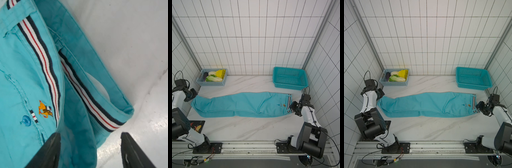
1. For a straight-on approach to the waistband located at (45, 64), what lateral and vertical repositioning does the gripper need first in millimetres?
Left 49 millimetres and up 44 millimetres.
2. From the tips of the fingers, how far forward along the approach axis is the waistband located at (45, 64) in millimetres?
46 millimetres.
